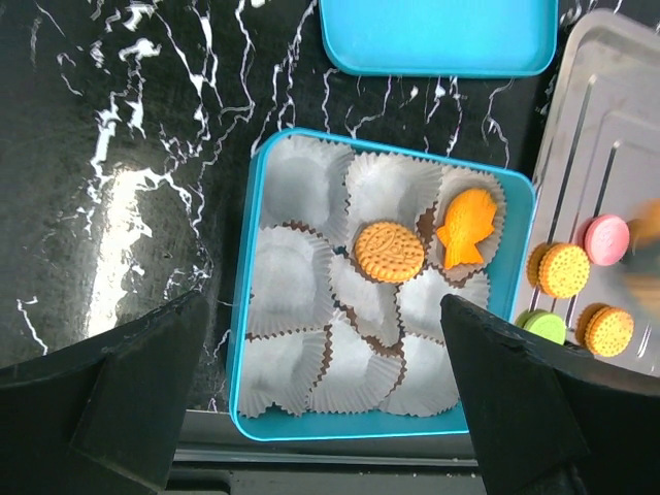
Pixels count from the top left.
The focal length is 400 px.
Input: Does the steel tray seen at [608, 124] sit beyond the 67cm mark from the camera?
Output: no
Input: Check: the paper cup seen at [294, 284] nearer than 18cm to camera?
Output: no
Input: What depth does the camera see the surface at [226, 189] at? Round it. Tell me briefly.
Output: 26cm.
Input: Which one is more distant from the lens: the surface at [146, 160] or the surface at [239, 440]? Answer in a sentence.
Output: The surface at [239, 440] is the more distant one.
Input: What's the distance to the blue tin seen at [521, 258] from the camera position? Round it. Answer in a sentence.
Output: That's 27cm.
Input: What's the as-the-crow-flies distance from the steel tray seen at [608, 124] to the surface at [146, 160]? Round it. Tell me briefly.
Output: Looks like 37cm.
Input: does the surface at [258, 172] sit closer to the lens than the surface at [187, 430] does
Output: yes
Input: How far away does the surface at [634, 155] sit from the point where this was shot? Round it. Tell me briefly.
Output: 36cm, roughly.
